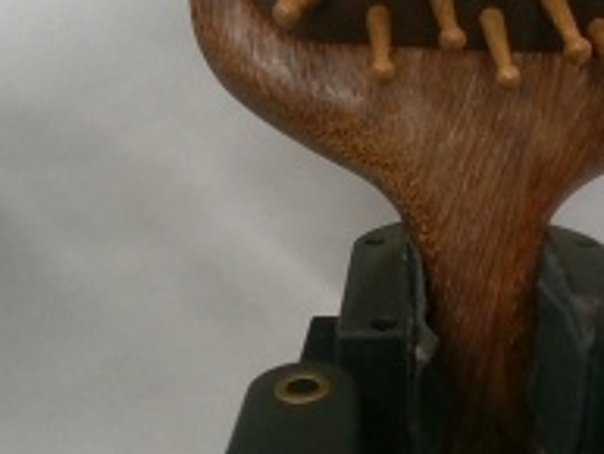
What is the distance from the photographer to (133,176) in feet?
0.821

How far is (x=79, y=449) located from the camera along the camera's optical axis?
0.608 feet

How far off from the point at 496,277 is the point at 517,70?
25 mm

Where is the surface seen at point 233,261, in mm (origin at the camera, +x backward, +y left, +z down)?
(-222, 21, 11)

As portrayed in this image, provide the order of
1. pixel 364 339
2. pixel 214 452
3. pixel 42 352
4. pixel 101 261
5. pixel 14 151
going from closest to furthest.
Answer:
pixel 364 339
pixel 214 452
pixel 42 352
pixel 101 261
pixel 14 151

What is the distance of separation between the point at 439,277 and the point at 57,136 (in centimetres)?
21.6

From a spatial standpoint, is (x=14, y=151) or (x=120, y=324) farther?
(x=14, y=151)

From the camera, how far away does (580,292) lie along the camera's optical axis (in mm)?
70

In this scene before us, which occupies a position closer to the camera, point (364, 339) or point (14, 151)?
point (364, 339)

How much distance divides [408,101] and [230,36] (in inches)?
0.92

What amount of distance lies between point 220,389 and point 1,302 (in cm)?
7.5

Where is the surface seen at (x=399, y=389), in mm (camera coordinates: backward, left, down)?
(-68, -10, 17)

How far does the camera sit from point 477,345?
0.266 feet

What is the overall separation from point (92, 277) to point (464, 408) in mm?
164

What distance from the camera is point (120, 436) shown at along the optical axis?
0.186m

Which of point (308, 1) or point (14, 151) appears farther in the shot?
point (14, 151)

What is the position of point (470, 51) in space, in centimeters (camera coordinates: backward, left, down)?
(-8.0, -2.0, -2.1)

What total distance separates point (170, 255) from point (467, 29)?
0.161m

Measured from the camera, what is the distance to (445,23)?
79 mm

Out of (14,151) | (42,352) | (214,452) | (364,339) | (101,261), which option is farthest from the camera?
(14,151)

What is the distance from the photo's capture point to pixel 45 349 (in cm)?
20.6

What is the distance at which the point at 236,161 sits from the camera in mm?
252

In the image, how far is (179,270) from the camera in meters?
0.221
